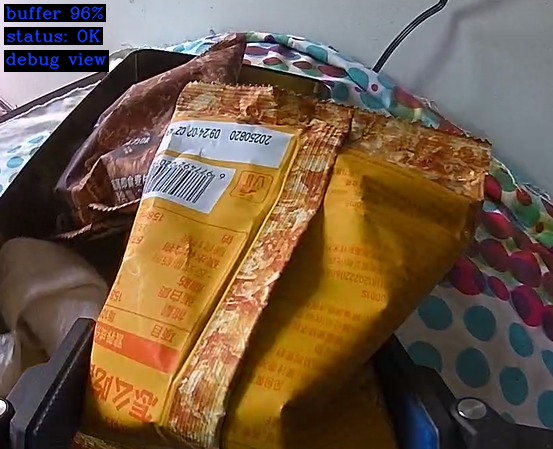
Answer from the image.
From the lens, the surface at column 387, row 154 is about 120 millimeters away.
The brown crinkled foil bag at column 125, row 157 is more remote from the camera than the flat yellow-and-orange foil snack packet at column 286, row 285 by 63 millimeters.
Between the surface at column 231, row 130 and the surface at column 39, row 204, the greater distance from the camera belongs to the surface at column 39, row 204.
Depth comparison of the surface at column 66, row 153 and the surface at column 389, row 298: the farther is the surface at column 66, row 153.
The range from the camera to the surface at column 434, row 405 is 77 millimeters.
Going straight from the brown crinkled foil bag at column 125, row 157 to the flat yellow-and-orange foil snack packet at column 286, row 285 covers 97 millimeters.
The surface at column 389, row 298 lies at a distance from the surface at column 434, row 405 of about 26 millimeters.
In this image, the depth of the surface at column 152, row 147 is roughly 155 millimeters.
